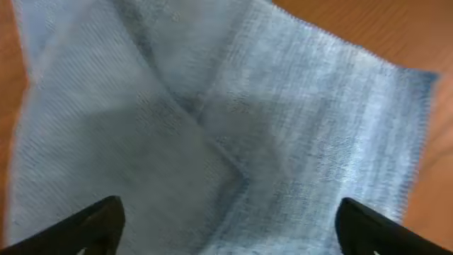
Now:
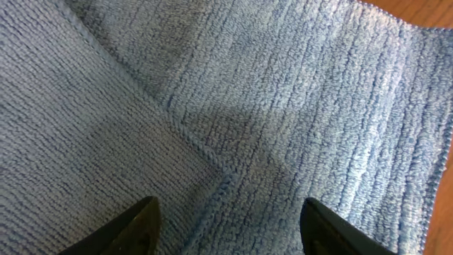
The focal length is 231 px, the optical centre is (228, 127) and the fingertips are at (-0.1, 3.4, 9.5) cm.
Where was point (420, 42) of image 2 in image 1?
[396, 78]
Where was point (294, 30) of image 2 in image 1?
[297, 65]
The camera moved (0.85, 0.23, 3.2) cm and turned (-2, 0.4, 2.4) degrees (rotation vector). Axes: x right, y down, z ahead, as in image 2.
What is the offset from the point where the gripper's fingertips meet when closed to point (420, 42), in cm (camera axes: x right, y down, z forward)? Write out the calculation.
Match in image 1: (396, 78)
Lens distortion: small
Corrected for the turn = (396, 78) rotated by (2, -0.4, -2.4) degrees = (393, 63)
Parallax in x = 393 - 420 = -27 px
Pixels from centre = 393 - 228 = 165 px
Depth = (focal length * move right - pixels from centre * move ahead) / parallax = (231 * 0.85 - 165 * 3.2) / (-27) = (196.35 - 528) / (-27) = -331.65 / (-27) = 12.3 cm
Right of the camera ≈ 10.4 cm
Down from the camera ≈ -4.6 cm
From the fingertips = (right, down, depth) - fingertips = (10.4, -4.6, 12.3) - (-0.1, 3.4, 9.5) = (10.5, -8.0, 2.8) cm
If I closed now, would that point be between the fingertips? no
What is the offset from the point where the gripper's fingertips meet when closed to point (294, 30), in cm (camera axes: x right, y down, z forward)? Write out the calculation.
Match in image 1: (297, 65)
Lens distortion: small
Corrected for the turn = (297, 65) rotated by (2, -0.4, -2.4) degrees = (293, 54)
Parallax in y = 54 - 30 = 24 px
Pixels from centre = 54 - 127 = -73 px
Depth = (focal length * move down - pixels from centre * move ahead) / parallax = (231 * 0.23 - (-73) * 3.2) / 24 = (53.13 - (-233.6)) / 24 = 286.73 / 24 = 11.9 cm
Right of the camera = (x - centre x) * depth / focal length = (294 - 228) * 11.9 / 231 = 3.4 cm
Down from the camera = (y - centre y) * depth / focal length = (30 - 127) * 11.9 / 231 = -5.0 cm
From the fingertips = (right, down, depth) - fingertips = (3.4, -5.0, 11.9) - (-0.1, 3.4, 9.5) = (3.5, -8.4, 2.4) cm
If I closed now, would that point be between the fingertips? no
